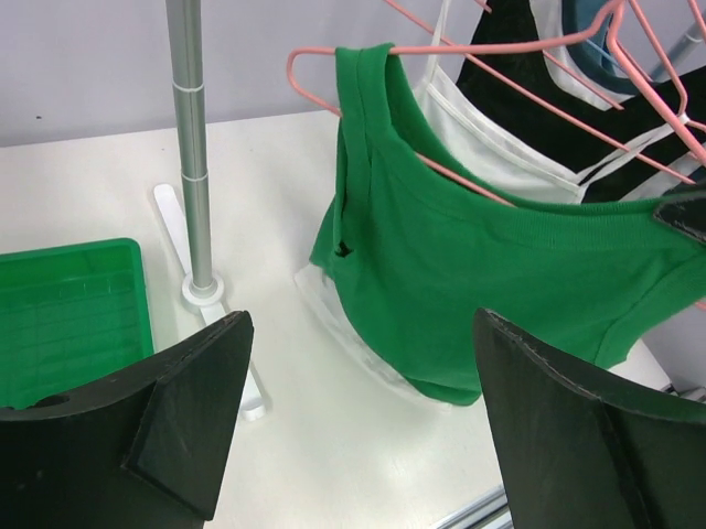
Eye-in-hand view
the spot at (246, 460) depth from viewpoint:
0.51 metres
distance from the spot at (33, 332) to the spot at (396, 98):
0.52 metres
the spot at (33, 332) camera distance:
0.52 metres
